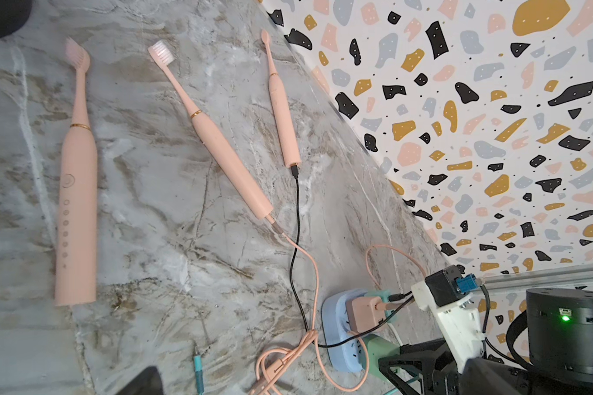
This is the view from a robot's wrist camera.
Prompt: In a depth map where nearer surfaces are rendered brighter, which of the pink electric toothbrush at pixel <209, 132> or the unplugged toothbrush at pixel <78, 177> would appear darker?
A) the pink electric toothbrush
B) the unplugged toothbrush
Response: A)

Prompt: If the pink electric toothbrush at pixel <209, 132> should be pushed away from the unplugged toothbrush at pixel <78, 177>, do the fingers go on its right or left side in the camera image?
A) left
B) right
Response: A)

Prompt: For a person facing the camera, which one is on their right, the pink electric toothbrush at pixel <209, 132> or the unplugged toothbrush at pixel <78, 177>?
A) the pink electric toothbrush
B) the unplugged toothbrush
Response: B)

